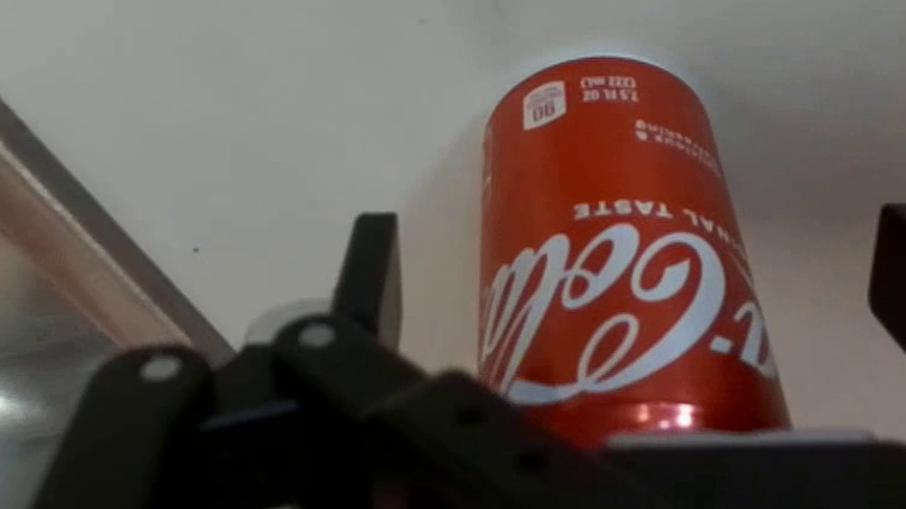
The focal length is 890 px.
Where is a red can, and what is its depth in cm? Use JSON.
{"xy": [621, 317], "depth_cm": 15.8}
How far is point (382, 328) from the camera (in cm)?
13.2
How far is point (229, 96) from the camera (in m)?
0.223
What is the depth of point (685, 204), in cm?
17.9
